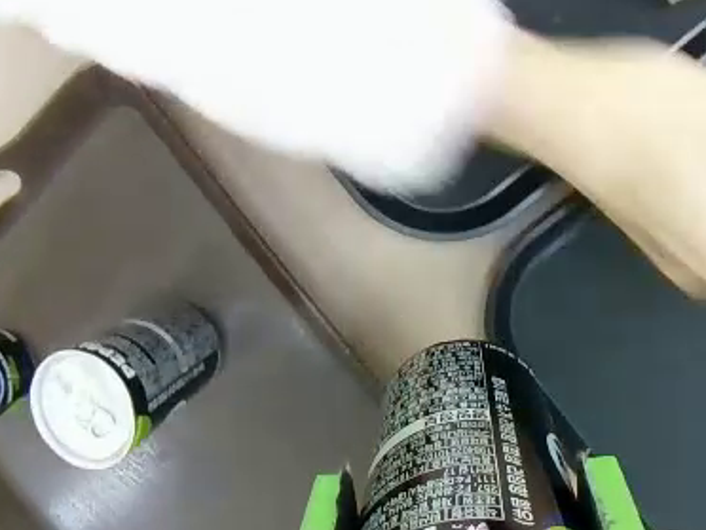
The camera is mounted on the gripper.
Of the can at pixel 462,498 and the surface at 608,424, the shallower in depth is the can at pixel 462,498.
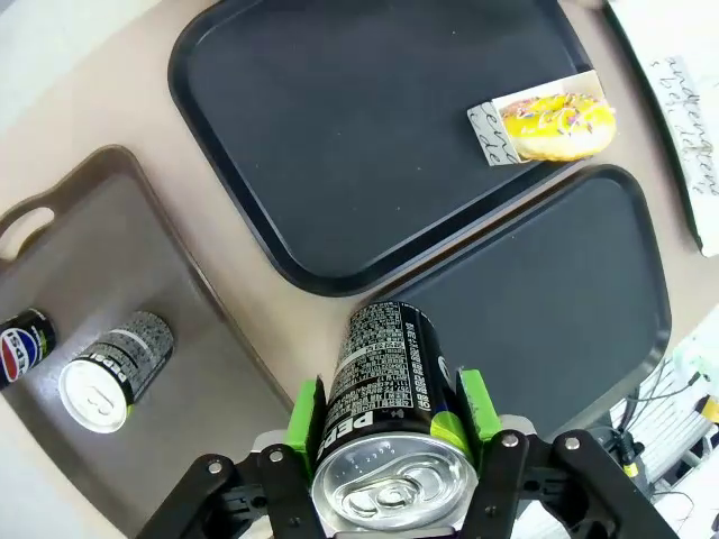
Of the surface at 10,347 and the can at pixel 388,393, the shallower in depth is the can at pixel 388,393.
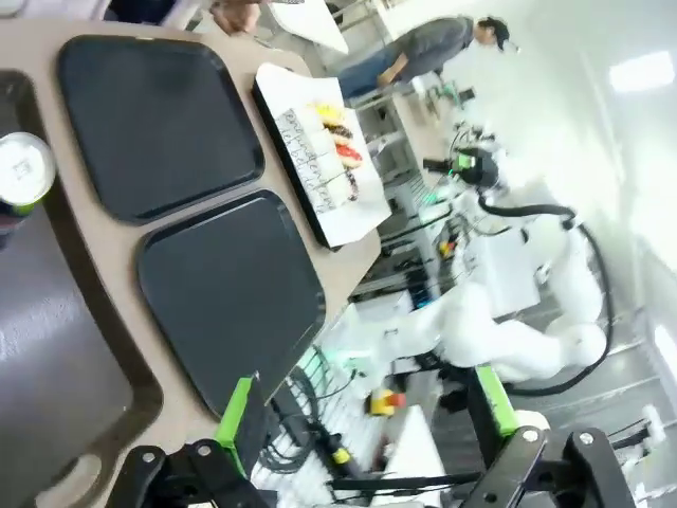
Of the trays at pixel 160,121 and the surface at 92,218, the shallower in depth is the surface at 92,218.
